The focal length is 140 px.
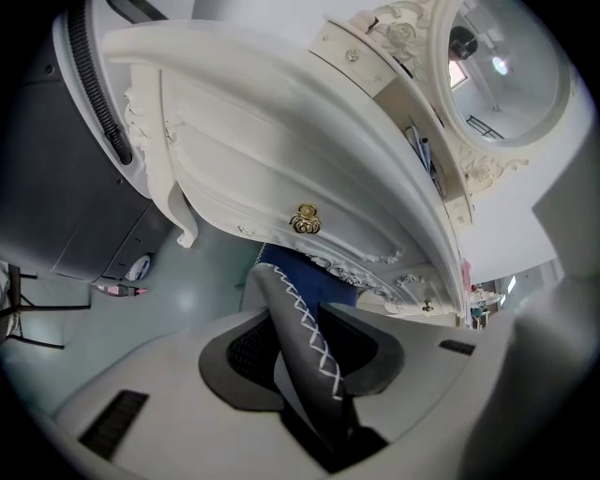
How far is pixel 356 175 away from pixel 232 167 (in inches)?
3.96

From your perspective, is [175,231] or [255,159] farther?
[175,231]

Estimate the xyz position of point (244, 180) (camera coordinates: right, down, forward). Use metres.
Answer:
(-0.050, -0.053, 0.120)

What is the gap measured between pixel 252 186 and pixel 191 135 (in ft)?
0.234

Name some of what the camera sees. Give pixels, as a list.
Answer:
- oval mirror [497,75]

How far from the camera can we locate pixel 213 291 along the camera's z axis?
2.036 ft

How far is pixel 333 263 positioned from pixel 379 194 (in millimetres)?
195

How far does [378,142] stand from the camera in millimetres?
62

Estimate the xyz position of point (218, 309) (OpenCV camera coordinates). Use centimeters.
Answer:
(-39.5, 36.0, 60.7)

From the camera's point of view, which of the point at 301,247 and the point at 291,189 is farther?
the point at 301,247

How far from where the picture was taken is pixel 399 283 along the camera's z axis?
0.264 meters

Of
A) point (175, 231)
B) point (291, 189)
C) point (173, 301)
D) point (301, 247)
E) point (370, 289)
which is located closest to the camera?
point (291, 189)

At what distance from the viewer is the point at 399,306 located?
1.194ft

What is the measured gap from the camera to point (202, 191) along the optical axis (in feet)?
0.506

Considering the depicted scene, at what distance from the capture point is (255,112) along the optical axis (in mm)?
66

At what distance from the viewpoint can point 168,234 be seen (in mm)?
544

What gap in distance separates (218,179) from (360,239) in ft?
0.594

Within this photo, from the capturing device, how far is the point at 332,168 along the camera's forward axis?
0.089m
